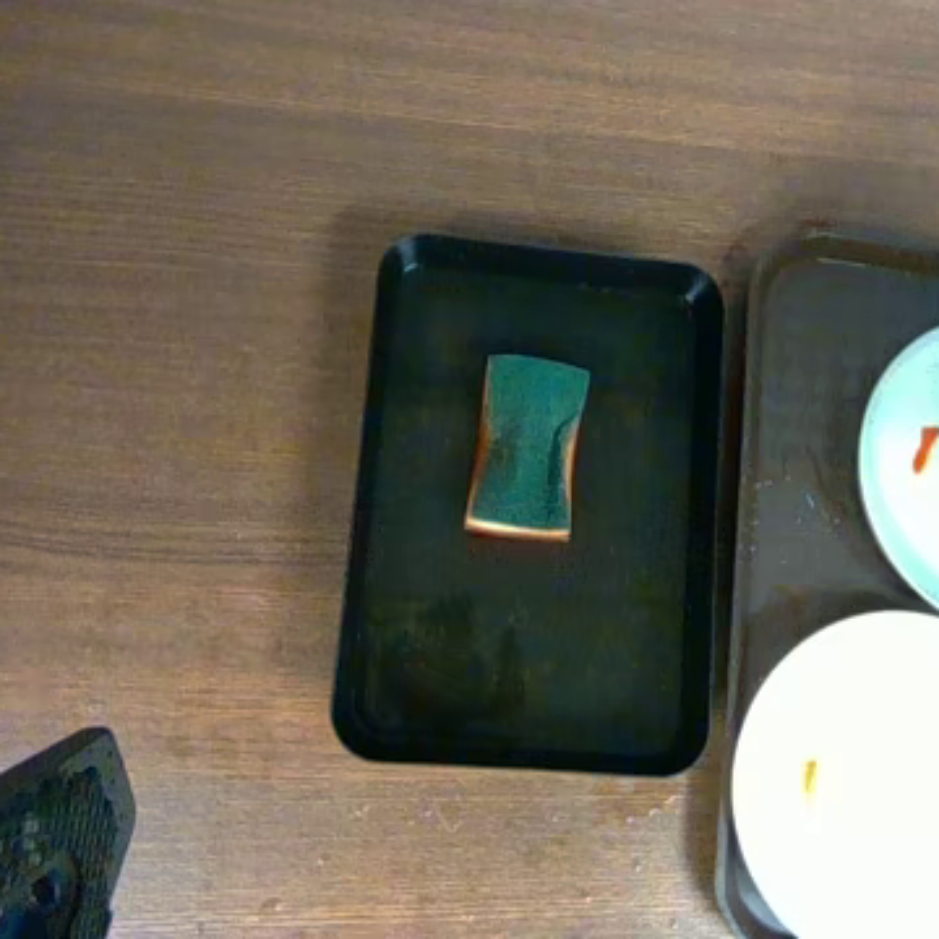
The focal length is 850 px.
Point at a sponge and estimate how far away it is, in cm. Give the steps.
Pixel: (536, 387)
Endpoints: (516, 535), (538, 359)
Span in the image = √((538 − 516)² + (535 − 359)²) = 177 px
Physical span ≈ 9.8 cm
Distance = focal length × physical span ÷ span in the image = 850 × 9.8 ÷ 177 = 47.1 cm
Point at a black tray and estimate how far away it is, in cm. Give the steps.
Pixel: (525, 661)
Endpoints: (518, 765), (573, 254)
Span in the image = √((573 − 518)² + (765 − 254)²) = 514 px
Physical span ≈ 28.1 cm
Distance = focal length × physical span ÷ span in the image = 850 × 28.1 ÷ 514 = 46.5 cm
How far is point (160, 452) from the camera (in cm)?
45.5
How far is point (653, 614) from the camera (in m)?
0.472
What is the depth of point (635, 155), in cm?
52.1
